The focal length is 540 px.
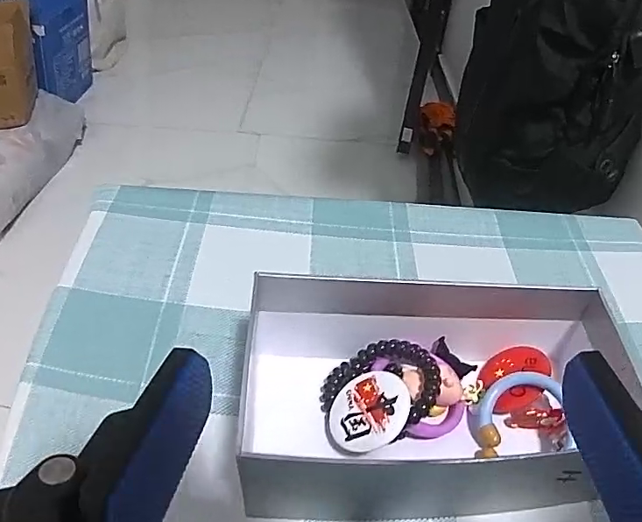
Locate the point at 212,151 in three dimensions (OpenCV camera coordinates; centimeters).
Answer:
(-24.8, -24.4, 118.8)

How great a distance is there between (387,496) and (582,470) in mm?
86

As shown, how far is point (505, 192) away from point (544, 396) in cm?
38.5

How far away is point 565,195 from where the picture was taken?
54.3cm

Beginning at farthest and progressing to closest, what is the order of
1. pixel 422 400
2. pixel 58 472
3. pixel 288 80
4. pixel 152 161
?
pixel 288 80 > pixel 152 161 > pixel 422 400 > pixel 58 472

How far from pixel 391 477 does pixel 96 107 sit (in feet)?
4.385

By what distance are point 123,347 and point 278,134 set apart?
1041 millimetres

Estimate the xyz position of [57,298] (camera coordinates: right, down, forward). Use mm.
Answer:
(-161, 25, 302)

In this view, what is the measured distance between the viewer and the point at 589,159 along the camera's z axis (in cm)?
50.6

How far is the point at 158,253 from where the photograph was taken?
0.341 metres

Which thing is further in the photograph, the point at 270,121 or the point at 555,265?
the point at 270,121

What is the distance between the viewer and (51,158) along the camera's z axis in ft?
3.341

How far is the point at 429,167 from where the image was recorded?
1196mm

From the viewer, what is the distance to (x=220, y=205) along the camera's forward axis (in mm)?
383

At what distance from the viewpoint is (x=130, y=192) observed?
383 mm

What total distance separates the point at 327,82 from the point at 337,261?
4.076ft

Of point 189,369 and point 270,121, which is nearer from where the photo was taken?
point 189,369

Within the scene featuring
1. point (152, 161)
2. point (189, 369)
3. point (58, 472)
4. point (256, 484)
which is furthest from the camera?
point (152, 161)

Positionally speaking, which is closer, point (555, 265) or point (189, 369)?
point (189, 369)

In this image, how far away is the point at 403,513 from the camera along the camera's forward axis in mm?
219

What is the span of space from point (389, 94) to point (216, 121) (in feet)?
1.672

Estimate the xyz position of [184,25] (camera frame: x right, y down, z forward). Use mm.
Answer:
(-501, -815, 1738)

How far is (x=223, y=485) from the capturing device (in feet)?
0.769
